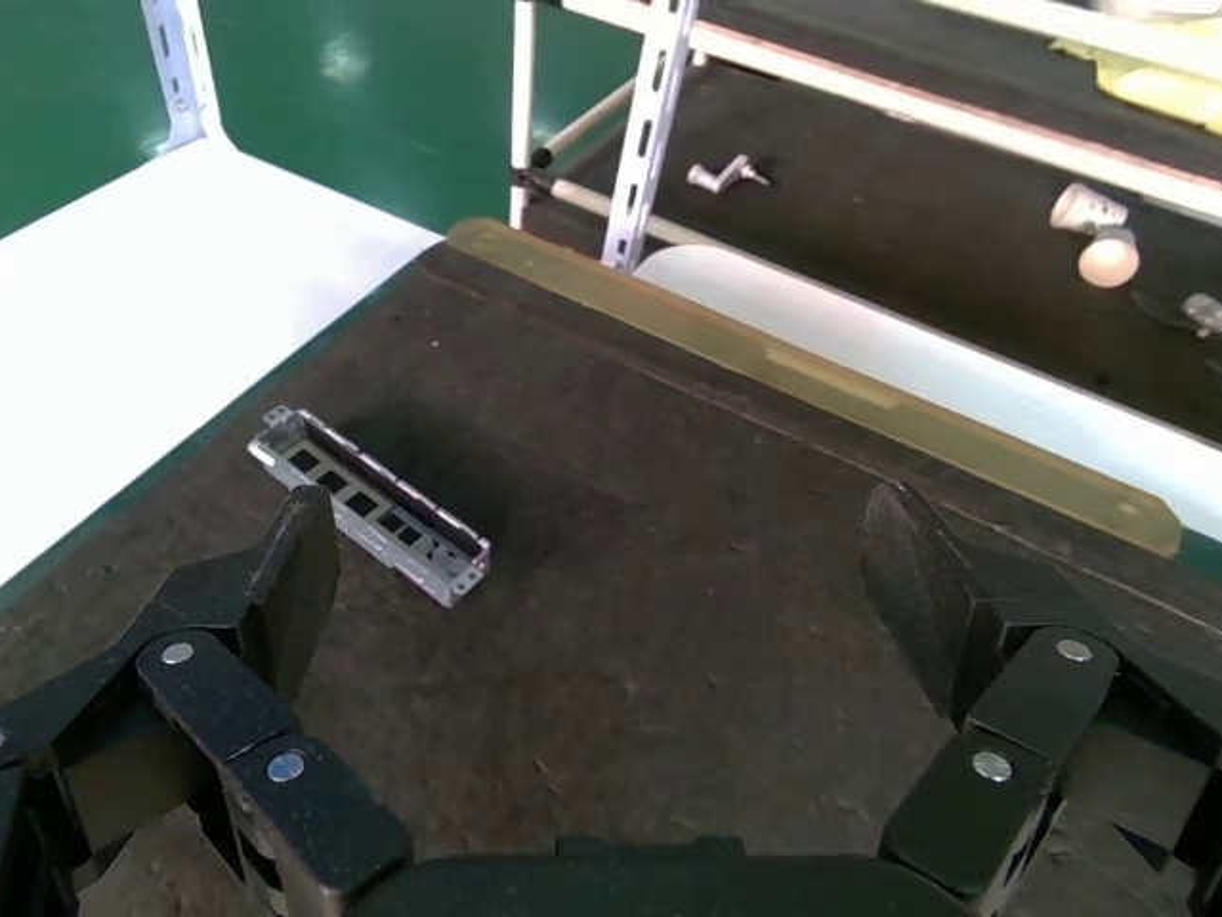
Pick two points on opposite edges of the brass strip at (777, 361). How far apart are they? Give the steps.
Real span ~ 43.9 cm
Edge pixels: (461, 224), (1181, 537)
Span in the image = sqrt((1181 - 461)**2 + (537 - 224)**2) = 785 px
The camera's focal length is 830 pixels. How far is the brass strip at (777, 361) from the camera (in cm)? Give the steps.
Distance = focal length * real span / span in the image = 830 * 43.9 / 785 = 46.4 cm
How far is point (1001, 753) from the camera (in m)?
0.086
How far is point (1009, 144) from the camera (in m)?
0.880
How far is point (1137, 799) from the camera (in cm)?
10.0
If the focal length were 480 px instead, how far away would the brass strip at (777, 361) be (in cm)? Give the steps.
Distance = focal length * real span / span in the image = 480 * 43.9 / 785 = 26.8 cm
